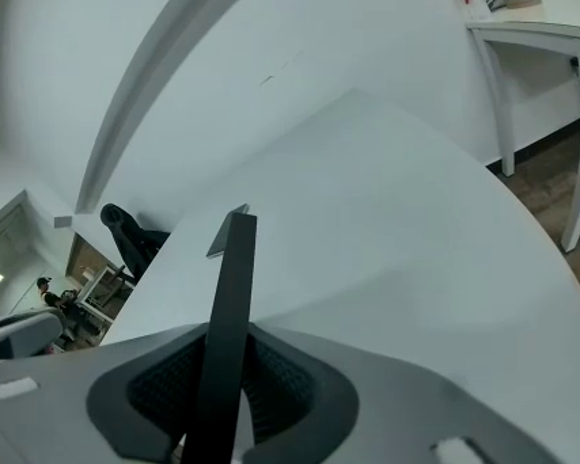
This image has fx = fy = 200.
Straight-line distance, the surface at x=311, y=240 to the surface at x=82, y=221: 2.8 meters.
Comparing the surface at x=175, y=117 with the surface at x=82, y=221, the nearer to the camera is the surface at x=175, y=117.
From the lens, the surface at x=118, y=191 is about 1.3 meters away.
